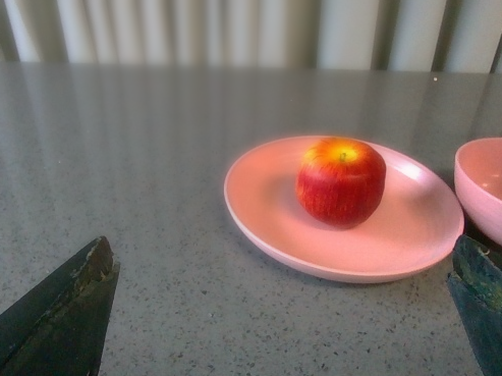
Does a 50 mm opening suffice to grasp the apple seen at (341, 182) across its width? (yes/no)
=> no
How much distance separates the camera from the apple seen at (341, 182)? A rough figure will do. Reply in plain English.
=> 300 mm or so.
